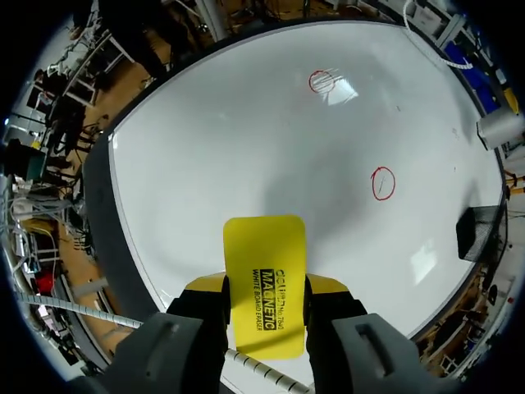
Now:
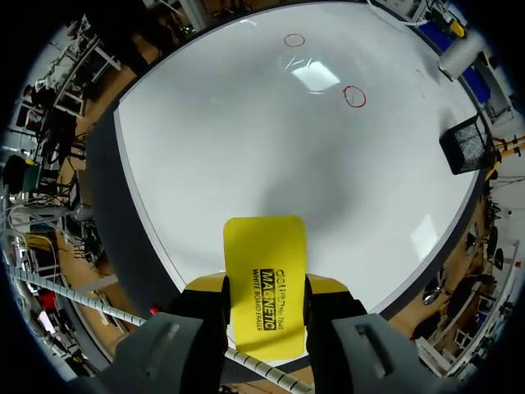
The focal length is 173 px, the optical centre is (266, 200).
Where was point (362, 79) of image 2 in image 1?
[396, 153]
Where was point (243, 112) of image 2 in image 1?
[248, 199]
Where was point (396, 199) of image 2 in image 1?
[392, 298]
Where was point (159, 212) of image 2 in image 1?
[161, 282]
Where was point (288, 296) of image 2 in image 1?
moved
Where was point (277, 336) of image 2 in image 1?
moved
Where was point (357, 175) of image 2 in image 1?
[360, 281]
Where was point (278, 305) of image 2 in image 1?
moved
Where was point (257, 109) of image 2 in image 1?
[266, 197]
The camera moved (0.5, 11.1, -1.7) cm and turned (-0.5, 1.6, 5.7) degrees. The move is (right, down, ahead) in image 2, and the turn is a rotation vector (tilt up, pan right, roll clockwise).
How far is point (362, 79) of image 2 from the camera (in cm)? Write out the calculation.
Same point in image 1: (396, 153)
Lens distortion: too large to triangulate
Depth by eye ≈ 18.7 cm
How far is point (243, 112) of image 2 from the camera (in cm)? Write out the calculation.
Same point in image 1: (248, 199)
Lens distortion: too large to triangulate
Depth by eye ≈ 19.9 cm
